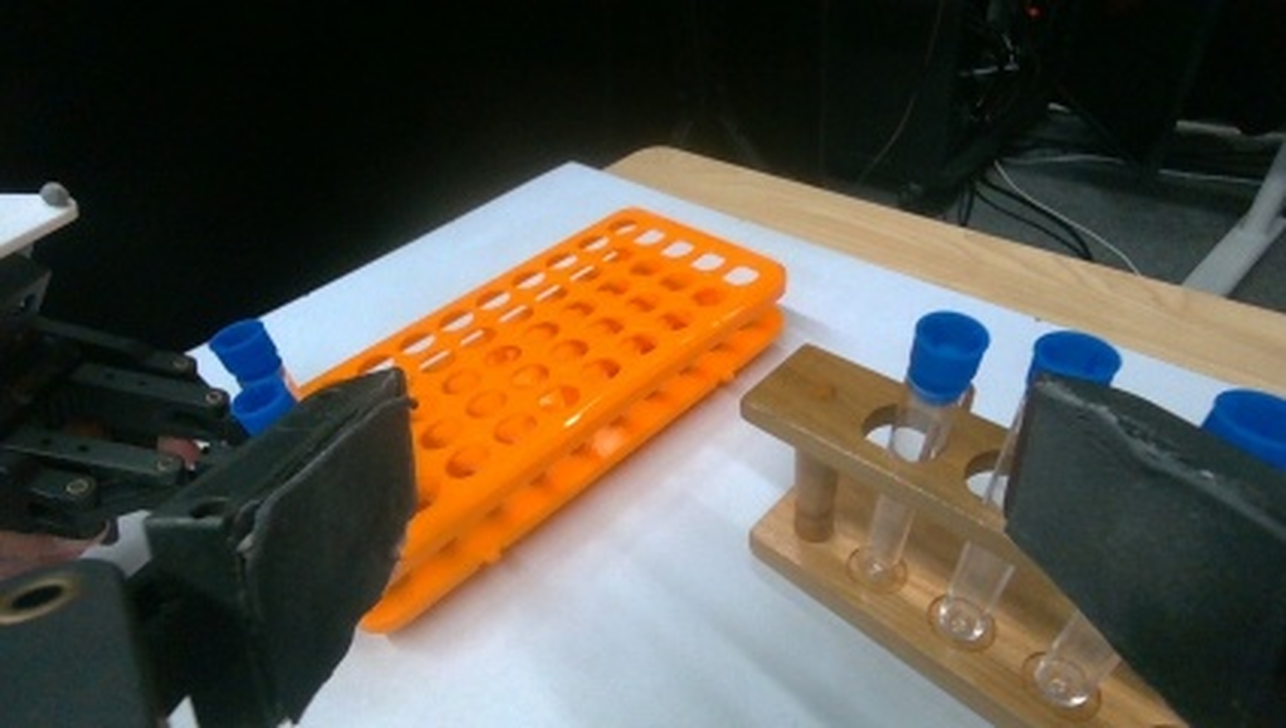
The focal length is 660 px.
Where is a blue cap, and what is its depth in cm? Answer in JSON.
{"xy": [953, 341], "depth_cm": 15.5}
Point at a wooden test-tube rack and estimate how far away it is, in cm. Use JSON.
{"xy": [823, 401], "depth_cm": 19.7}
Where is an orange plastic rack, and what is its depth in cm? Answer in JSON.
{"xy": [559, 362], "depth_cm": 29.1}
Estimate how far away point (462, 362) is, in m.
0.302
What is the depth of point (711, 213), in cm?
47.8
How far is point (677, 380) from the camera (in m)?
0.309
